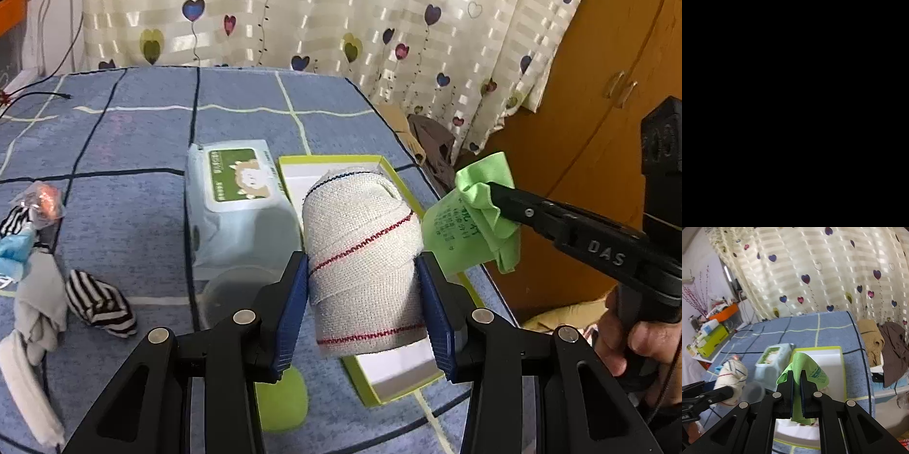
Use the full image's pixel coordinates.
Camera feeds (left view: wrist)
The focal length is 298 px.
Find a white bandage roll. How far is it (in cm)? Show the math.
Pixel: (362, 217)
Edge pixels: (309, 268), (418, 255)
Span in the image = √((418 − 309)² + (268 − 255)²) = 110 px
Actual span ≈ 4.1 cm
Depth = focal length × actual span / span in the image = 298 × 4.1 / 110 = 11.1 cm
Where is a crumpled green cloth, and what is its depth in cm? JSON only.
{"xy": [478, 227], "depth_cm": 19.4}
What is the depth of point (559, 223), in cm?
12.6
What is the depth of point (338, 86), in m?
0.61
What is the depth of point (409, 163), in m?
0.46
